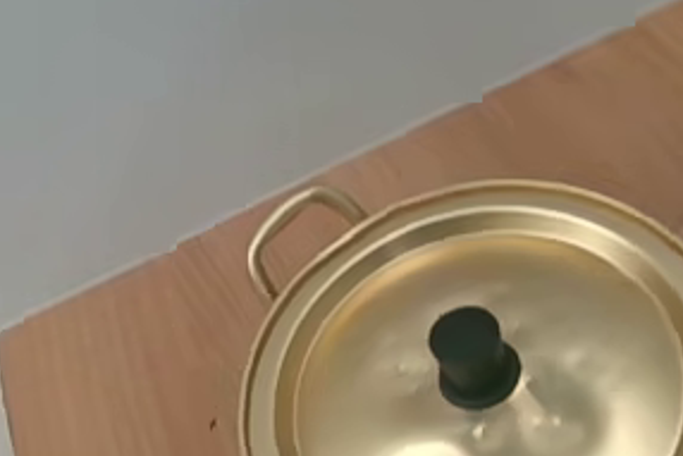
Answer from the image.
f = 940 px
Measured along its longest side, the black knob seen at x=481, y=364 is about 3.4 centimetres.
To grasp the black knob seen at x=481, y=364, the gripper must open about 2.2 centimetres.
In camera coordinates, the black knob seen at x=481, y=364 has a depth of 29.3 centimetres.
